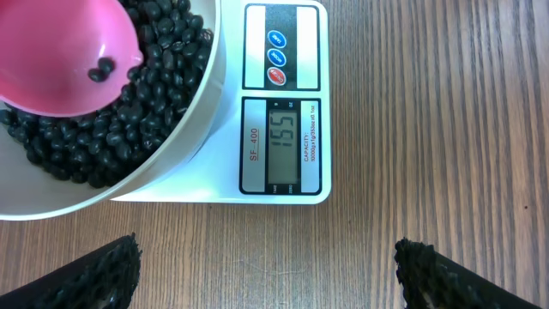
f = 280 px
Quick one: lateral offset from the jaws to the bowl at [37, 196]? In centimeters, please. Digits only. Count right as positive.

-11.9

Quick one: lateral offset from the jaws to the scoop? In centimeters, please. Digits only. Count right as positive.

-11.9

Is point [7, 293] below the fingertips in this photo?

Yep

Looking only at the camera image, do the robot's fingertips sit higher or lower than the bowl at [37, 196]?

Lower

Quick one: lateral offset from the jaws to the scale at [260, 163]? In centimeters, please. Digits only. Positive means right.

-0.9

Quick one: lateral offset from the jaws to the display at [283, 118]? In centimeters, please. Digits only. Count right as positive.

0.7

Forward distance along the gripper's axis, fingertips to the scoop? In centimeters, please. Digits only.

9.7

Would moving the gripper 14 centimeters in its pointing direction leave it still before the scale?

Nope

